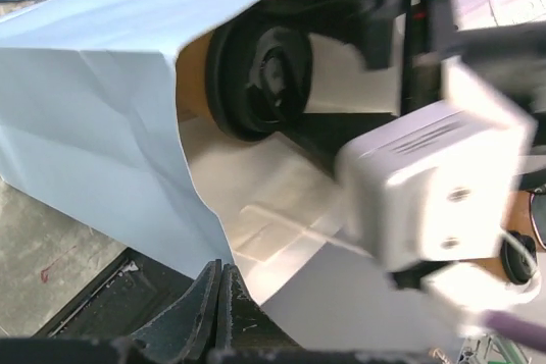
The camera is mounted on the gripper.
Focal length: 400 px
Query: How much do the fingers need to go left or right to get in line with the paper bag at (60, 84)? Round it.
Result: 0.07 metres left, approximately.
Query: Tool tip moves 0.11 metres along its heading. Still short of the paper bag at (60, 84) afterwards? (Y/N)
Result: N
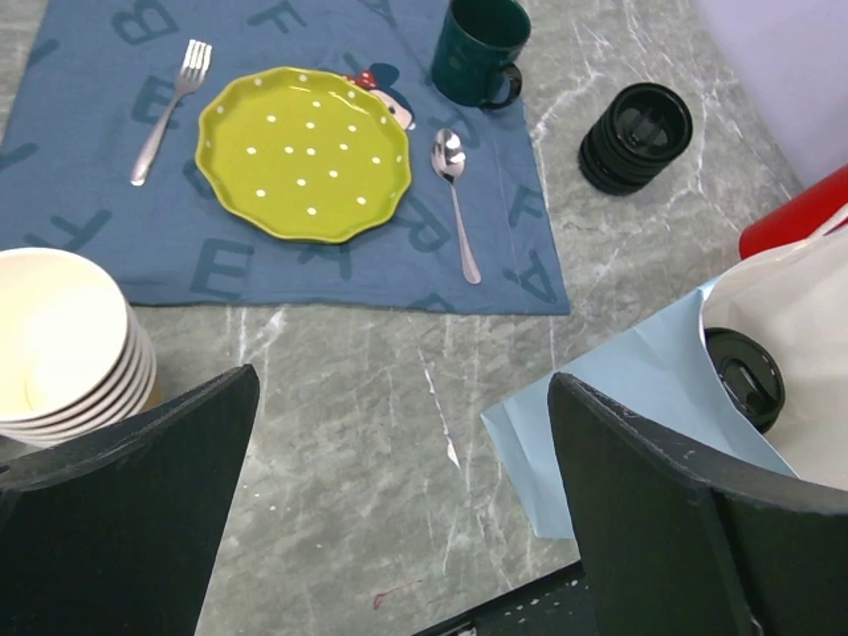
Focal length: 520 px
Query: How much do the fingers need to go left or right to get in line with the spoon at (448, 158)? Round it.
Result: 0.03 metres right, approximately.
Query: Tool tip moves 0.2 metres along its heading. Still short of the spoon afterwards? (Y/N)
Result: Y
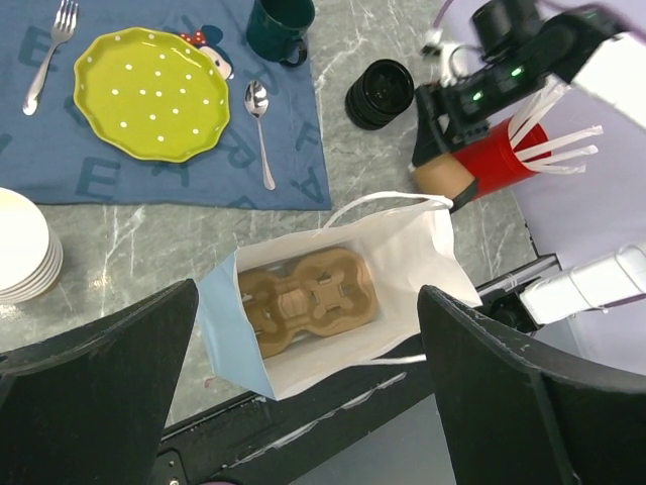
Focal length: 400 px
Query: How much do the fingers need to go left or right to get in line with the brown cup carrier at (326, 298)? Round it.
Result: 0.01 metres right, approximately.
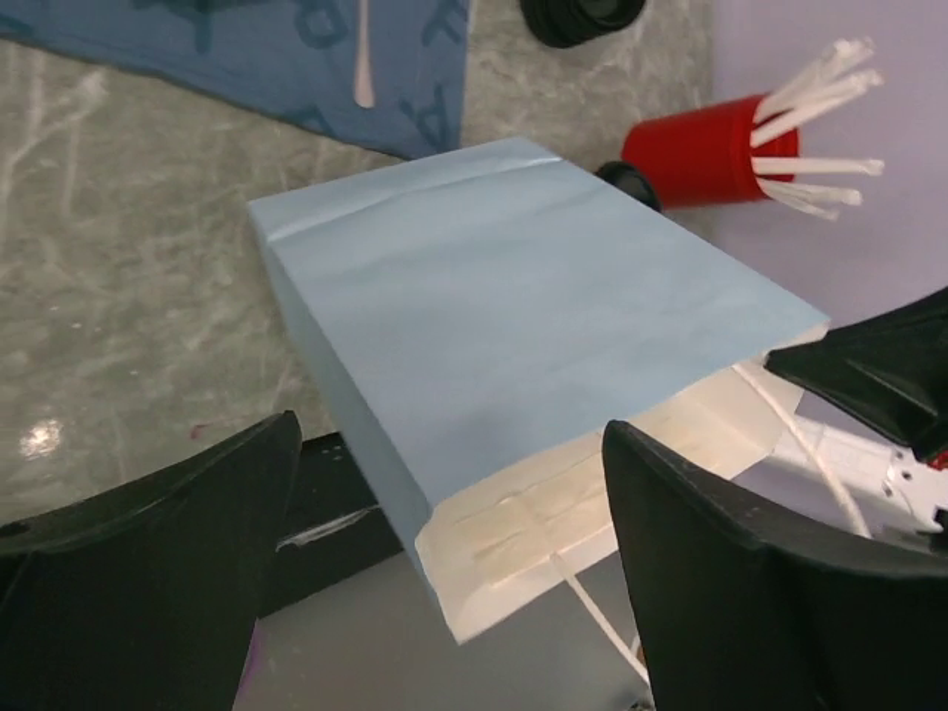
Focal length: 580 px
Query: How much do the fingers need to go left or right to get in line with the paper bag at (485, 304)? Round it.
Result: 0.01 metres right, approximately.
